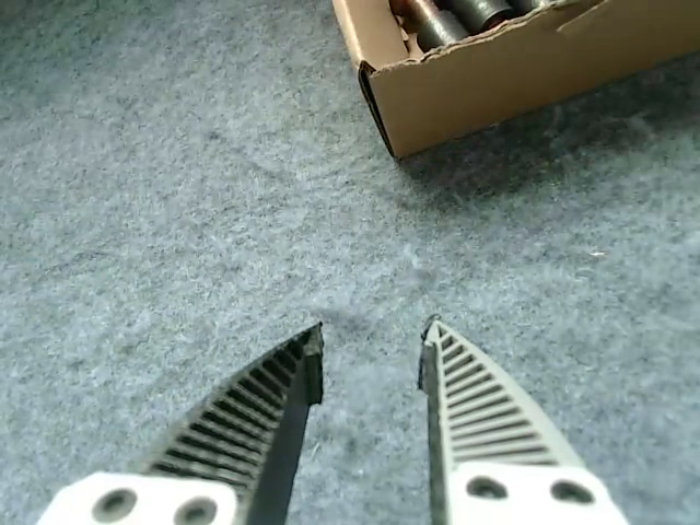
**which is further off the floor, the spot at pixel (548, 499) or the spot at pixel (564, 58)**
the spot at pixel (548, 499)

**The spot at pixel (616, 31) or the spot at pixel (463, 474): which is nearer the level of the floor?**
the spot at pixel (616, 31)

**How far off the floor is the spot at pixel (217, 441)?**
8.0 centimetres

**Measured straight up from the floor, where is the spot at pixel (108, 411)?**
0.0 centimetres

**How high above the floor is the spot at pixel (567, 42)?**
2.8 centimetres

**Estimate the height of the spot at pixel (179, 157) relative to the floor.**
0.0 centimetres

